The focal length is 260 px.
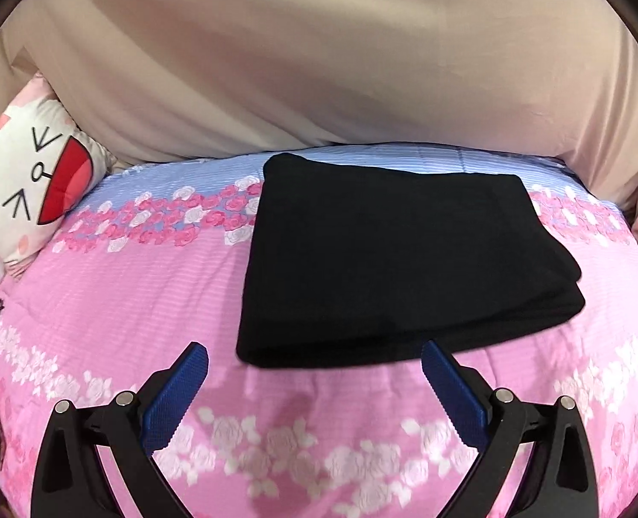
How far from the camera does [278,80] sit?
26.3 cm

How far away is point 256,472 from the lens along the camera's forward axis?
0.407 ft

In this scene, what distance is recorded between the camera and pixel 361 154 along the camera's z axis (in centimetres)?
37.2

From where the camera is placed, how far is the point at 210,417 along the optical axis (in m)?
0.149

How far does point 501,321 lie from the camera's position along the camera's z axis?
16.2 centimetres

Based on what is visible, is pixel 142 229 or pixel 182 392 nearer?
pixel 182 392

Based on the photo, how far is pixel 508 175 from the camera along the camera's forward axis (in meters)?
0.245

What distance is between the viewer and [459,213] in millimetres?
209

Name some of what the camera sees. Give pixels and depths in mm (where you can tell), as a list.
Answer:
- white cartoon-face pillow [37,180]
- pink floral bedspread [122,312]: 210 mm
- black pants [400,265]: 181 mm
- beige cloth-covered mass [336,73]: 244 mm

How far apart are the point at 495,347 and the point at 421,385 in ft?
0.244

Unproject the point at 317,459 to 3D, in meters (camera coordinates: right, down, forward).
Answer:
(0.000, 0.127, 0.130)

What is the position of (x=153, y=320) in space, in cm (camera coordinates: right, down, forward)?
(-15.4, 5.6, 20.5)

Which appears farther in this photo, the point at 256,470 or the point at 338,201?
the point at 338,201

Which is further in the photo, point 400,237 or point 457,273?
point 400,237

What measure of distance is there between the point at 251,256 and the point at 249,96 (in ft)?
0.773

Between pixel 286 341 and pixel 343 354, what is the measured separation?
0.137 ft

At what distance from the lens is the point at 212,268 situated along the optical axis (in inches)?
9.70

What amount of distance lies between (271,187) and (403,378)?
0.211 meters
